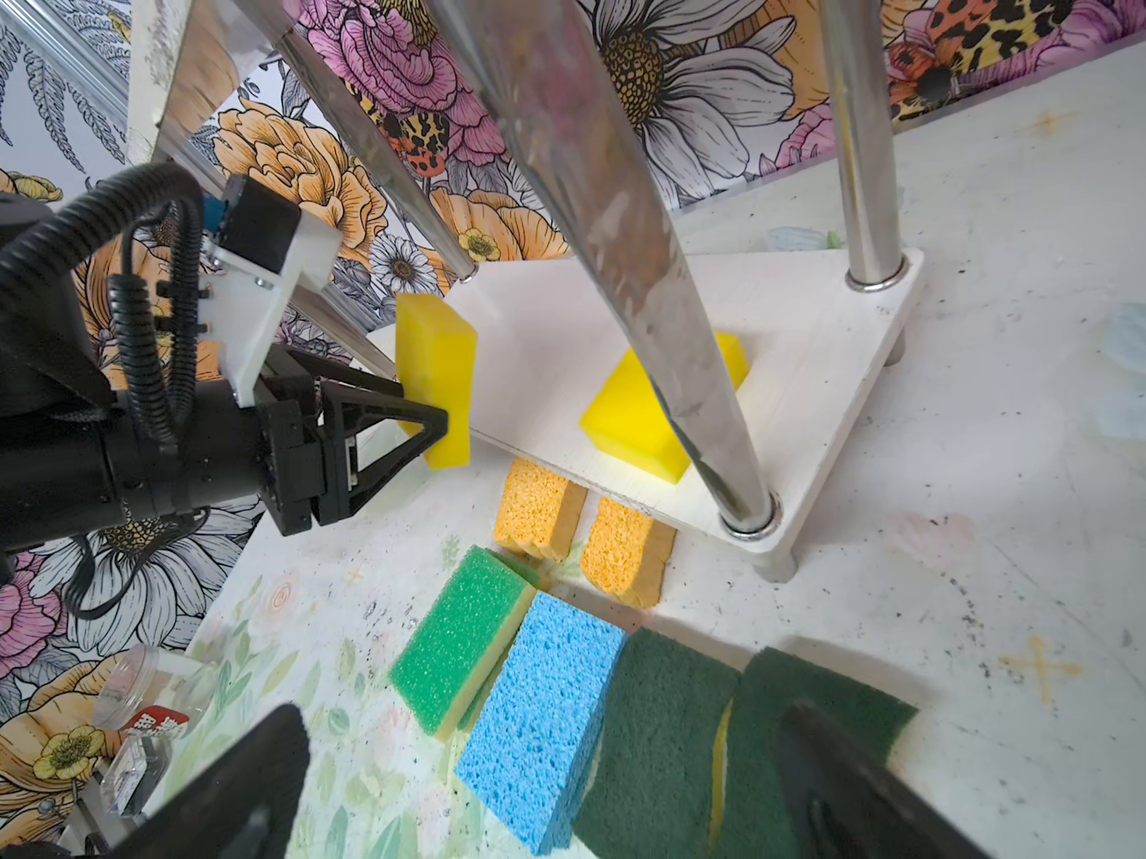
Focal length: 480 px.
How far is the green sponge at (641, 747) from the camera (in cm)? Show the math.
True size ≈ 5.8 cm
Opposite edges: (603, 738), (711, 766)
Apparent size = √((711 - 603)² + (766 - 738)²) = 112 px
Distance from the camera = focal length × true size / apparent size = 480 × 5.8 / 112 = 24.9 cm
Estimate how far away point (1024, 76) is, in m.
0.39
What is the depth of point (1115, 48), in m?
0.37
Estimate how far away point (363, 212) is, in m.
0.75
